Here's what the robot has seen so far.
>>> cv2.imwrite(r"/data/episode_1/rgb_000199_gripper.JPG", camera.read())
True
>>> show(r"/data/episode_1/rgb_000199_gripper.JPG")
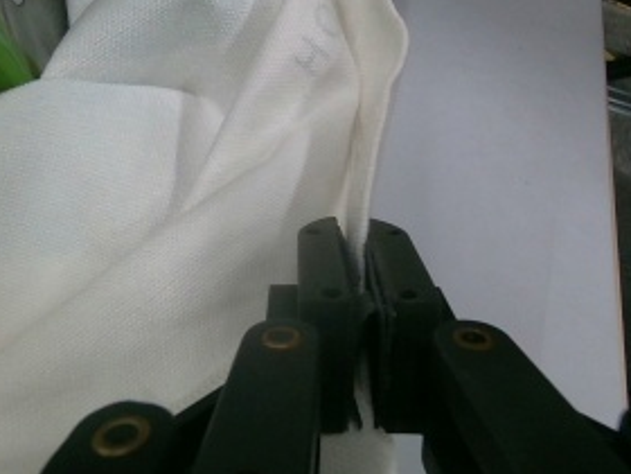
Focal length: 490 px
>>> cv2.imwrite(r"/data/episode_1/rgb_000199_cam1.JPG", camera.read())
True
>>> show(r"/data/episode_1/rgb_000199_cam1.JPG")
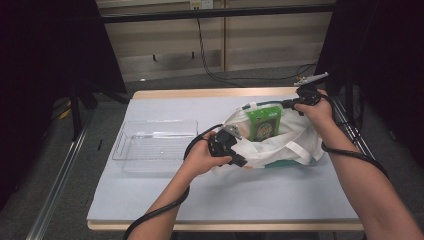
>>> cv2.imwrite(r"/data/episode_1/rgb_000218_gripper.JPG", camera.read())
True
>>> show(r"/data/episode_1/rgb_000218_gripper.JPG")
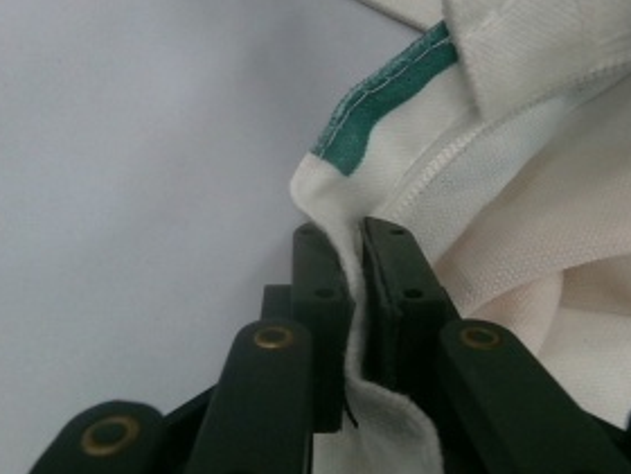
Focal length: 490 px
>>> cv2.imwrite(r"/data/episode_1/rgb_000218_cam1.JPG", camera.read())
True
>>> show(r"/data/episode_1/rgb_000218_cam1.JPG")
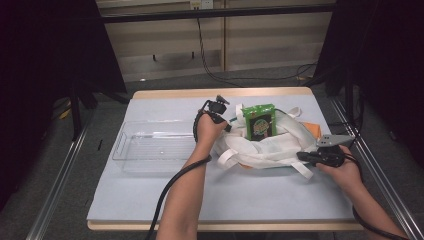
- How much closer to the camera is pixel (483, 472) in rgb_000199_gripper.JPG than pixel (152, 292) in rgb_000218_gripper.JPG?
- 0.060 m
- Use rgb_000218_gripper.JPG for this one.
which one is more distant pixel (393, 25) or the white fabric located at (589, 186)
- pixel (393, 25)
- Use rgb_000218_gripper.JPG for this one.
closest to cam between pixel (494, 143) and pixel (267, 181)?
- pixel (494, 143)
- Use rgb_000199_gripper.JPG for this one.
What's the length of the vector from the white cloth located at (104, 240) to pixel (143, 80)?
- 0.048 m
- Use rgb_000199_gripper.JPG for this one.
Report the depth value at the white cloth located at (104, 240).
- 0.125 m
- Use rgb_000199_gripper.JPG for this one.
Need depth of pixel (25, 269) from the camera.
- 0.108 m
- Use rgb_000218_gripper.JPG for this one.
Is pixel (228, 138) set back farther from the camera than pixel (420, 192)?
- yes
